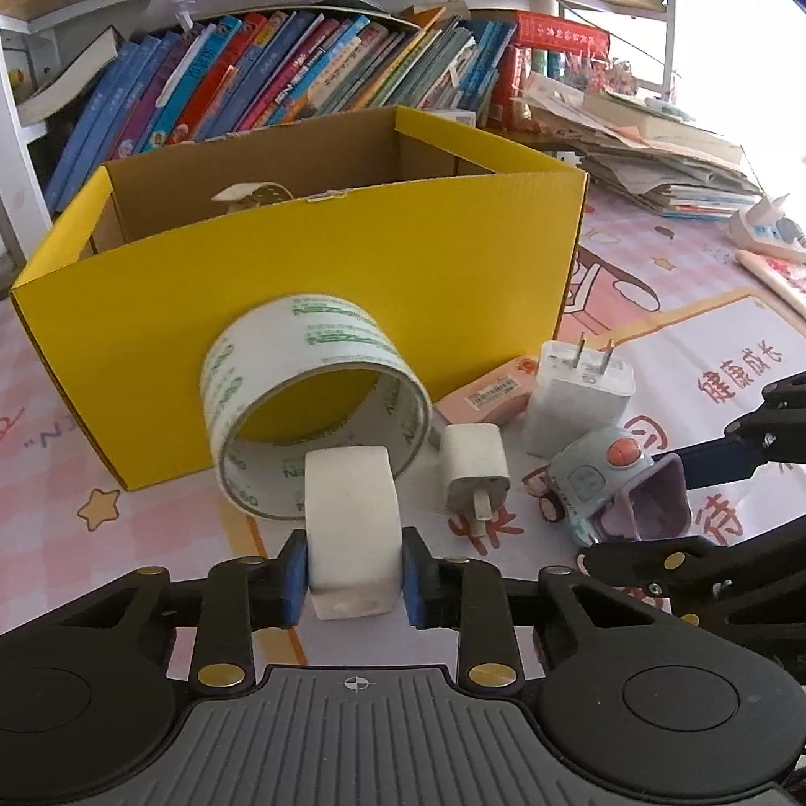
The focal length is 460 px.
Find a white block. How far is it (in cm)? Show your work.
Pixel: (351, 502)
Endpoints: (307, 535), (401, 529)
Size in pixels = √((401 − 307)² + (535 − 529)²) = 94 px
Physical size ≈ 2.8 cm
Depth = focal length × physical size / size in pixels = 460 × 2.8 / 94 = 13.7 cm
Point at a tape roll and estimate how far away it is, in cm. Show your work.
Pixel: (293, 340)
Endpoints: (209, 442), (402, 359)
Size in pixels = √((402 − 209)² + (442 − 359)²) = 210 px
Physical size ≈ 7.0 cm
Depth = focal length × physical size / size in pixels = 460 × 7.0 / 210 = 15.3 cm
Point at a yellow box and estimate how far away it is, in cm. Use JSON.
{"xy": [434, 222], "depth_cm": 16.2}
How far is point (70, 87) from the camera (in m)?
0.305
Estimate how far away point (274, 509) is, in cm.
18.7
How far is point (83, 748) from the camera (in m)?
0.040
